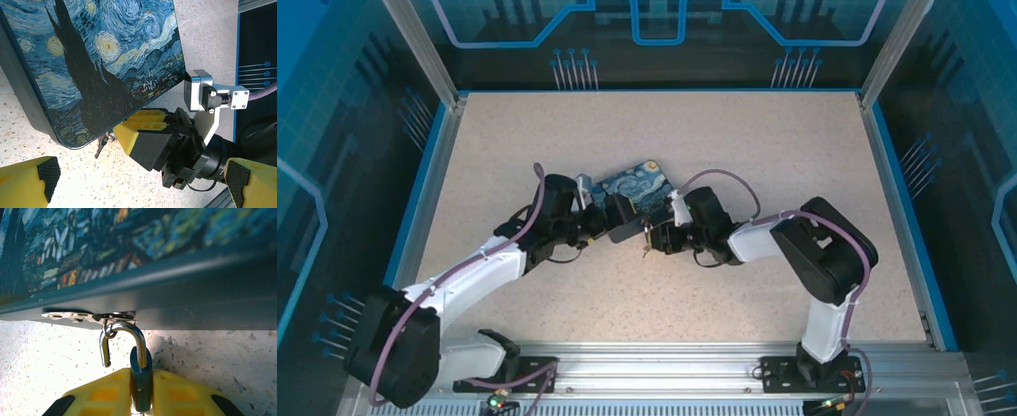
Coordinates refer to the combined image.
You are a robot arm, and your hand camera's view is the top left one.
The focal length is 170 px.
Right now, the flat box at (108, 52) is 8.8 cm from the gripper tips.
